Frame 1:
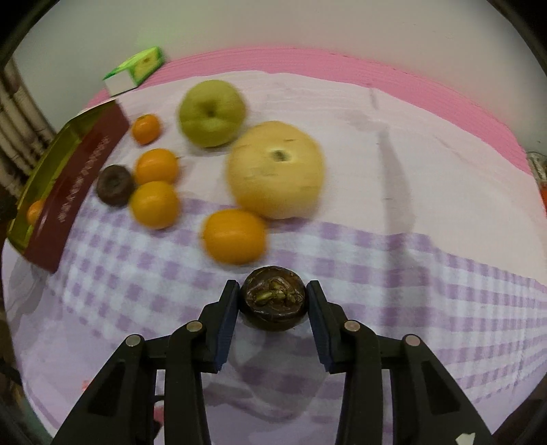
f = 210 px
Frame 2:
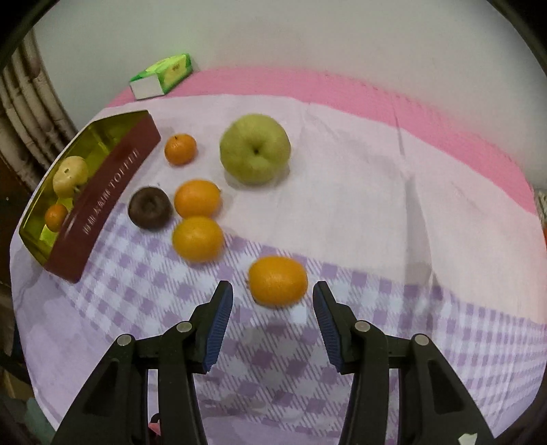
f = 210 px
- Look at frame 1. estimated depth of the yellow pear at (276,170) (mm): 113
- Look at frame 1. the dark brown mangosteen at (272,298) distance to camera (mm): 104
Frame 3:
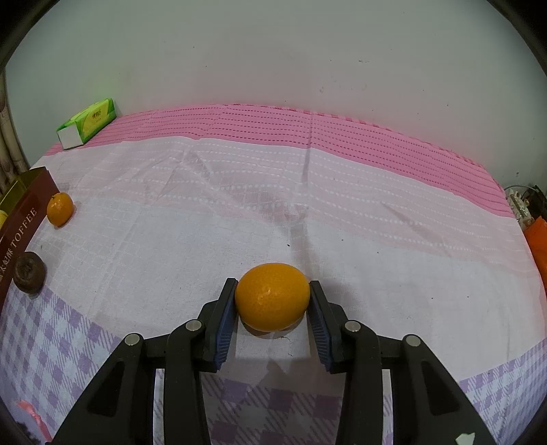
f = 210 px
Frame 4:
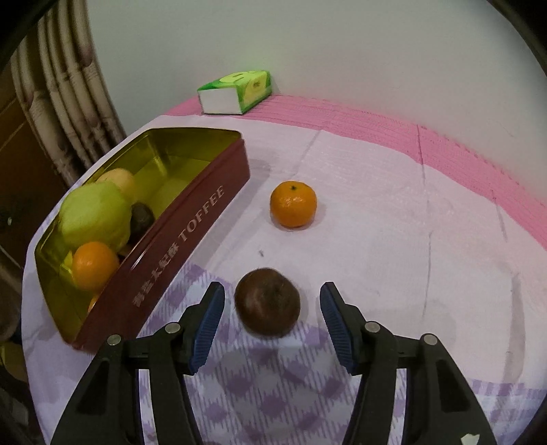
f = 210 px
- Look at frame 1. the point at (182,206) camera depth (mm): 158
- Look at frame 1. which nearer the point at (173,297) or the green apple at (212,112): point at (173,297)
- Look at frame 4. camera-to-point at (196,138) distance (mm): 221
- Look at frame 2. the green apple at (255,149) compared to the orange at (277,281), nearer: orange
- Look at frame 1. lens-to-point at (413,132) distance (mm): 189
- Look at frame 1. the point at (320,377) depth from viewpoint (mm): 105
